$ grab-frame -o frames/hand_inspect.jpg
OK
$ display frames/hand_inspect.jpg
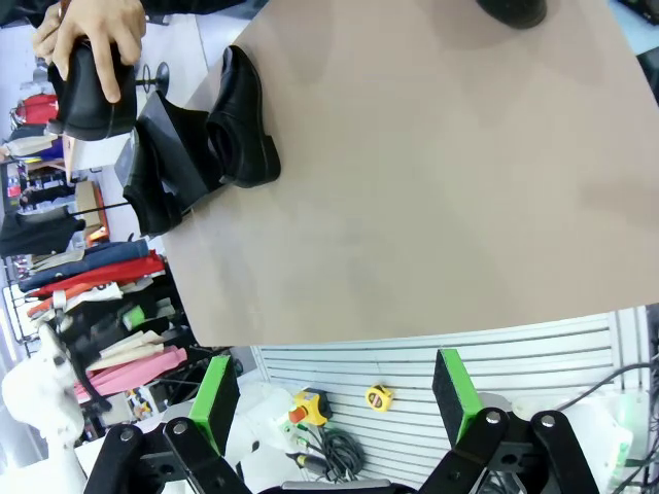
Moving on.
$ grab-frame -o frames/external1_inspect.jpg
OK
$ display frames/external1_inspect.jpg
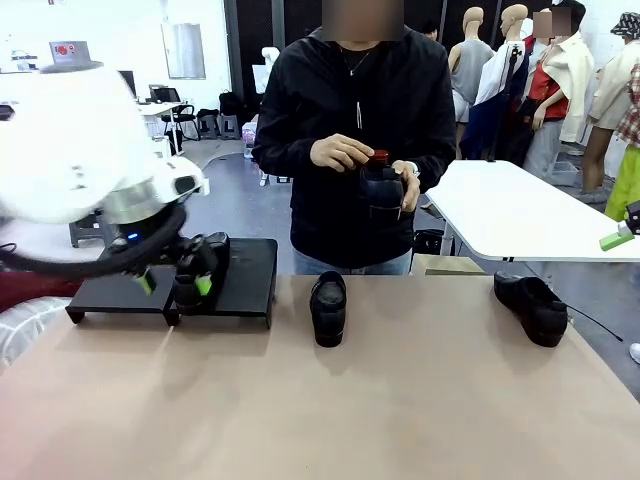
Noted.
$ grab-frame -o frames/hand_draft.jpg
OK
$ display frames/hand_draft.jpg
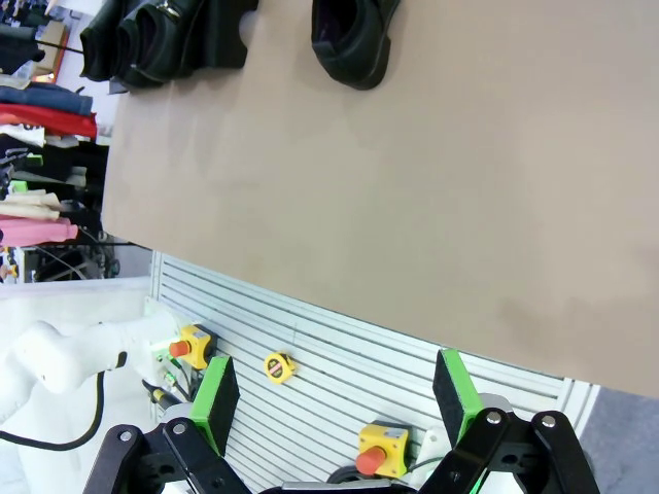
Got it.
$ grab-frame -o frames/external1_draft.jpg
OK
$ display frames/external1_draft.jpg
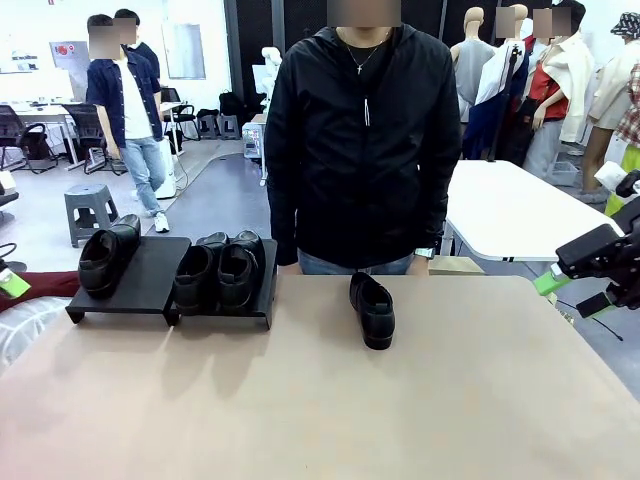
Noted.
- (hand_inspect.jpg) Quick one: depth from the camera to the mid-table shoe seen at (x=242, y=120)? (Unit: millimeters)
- About 558mm
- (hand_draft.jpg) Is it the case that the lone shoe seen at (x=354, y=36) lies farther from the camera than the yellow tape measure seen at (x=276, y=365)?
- No
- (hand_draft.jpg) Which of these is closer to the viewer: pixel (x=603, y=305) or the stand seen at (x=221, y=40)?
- Pixel (x=603, y=305)
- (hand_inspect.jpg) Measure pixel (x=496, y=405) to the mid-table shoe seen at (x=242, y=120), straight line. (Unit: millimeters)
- About 646mm
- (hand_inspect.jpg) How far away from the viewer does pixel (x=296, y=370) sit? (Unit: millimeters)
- About 999mm
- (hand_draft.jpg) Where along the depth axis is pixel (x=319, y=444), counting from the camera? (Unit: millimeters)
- About 676mm
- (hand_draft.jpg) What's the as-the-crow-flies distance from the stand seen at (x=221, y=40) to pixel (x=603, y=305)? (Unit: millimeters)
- About 640mm
